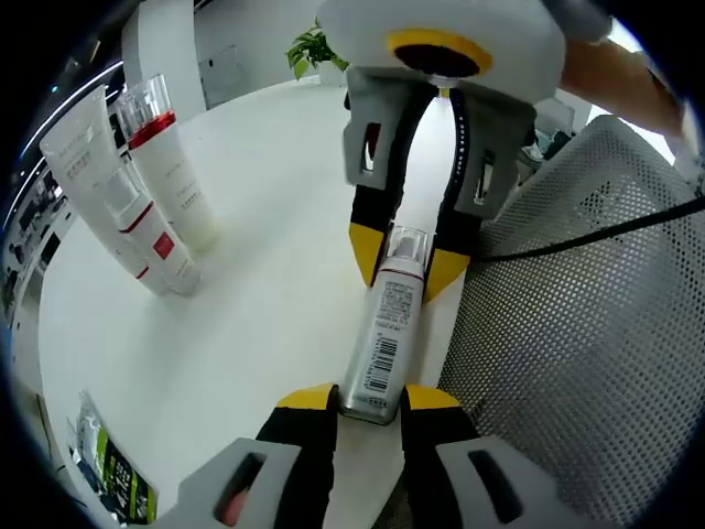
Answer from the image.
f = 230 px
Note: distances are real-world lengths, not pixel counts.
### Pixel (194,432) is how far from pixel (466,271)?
0.230 metres.

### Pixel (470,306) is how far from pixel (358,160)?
0.118 metres.

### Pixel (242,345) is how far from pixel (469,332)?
0.149 metres.

